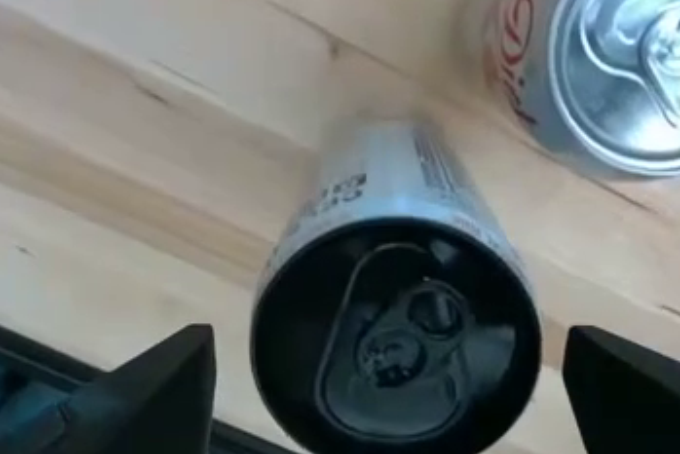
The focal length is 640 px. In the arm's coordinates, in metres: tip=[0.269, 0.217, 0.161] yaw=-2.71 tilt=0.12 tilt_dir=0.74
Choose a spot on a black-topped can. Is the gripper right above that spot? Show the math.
Black-topped can: pixel (396, 312)
Spot straight below the gripper: (407, 347)
Gap right in the picture ≈ -0.002 m
Gap up in the picture ≈ 0.008 m
Picture right, in the arm's axes = (cos(yaw), sin(yaw)) = (cos(-2.71), sin(-2.71)) = (-0.908, -0.418)
Picture up, in the arm's axes = (-sin(yaw), cos(yaw)) = (0.418, -0.908)
Move = gap right × picture right + gap up × picture up = -0.002 × (-0.908, -0.418) + 0.008 × (0.418, -0.908) = (0.005, -0.006) m
Goal = tip + move = (0.269, 0.217) + (0.005, -0.006) = (0.274, 0.211) m
Distance to move = √(0.005² + (-0.006)²) = 0.008 m
Lined up (within 0.02 m)? 0.008 < 0.02, so yes
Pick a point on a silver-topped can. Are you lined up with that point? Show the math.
Silver-topped can: pixel (655, 34)
Spot straight below the gripper: (407, 347)
Gap right in the picture ≈ 0.047 m
Gap up in the picture ≈ 0.051 m
Picture right, in the arm's axes = (cos(yaw), sin(yaw)) = (cos(-2.71), sin(-2.71)) = (-0.908, -0.418)
Picture up, in the arm's axes = (-sin(yaw), cos(yaw)) = (0.418, -0.908)
Move = gap right × picture right + gap up × picture up = 0.047 × (-0.908, -0.418) + 0.051 × (0.418, -0.908) = (-0.021, -0.066) m
Goal = tip + move = (0.269, 0.217) + (-0.021, -0.066) = (0.248, 0.151) m
Distance to move = √((-0.021)² + (-0.066)²) = 0.069 m
Lined up (within 0.02 m)? 0.069 ≥ 0.02, so no
